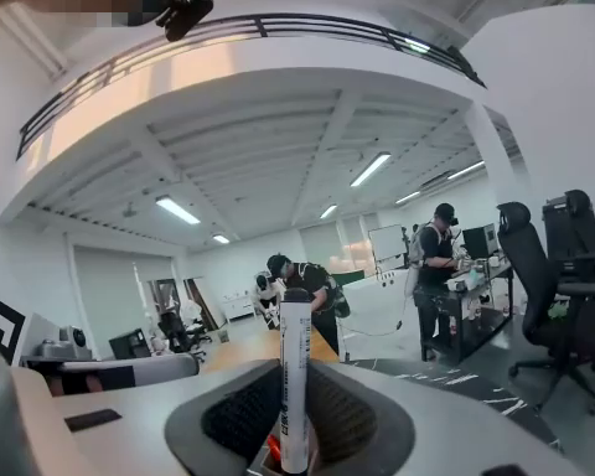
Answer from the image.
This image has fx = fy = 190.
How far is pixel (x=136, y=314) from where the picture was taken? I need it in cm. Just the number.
321.0
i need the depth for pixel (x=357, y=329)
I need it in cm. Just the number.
322.8
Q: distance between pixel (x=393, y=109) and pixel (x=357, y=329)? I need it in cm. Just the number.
360.9
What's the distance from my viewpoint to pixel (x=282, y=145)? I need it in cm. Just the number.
250.9
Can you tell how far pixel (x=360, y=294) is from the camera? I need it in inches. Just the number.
150.5
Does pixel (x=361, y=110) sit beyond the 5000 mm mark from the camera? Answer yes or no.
No
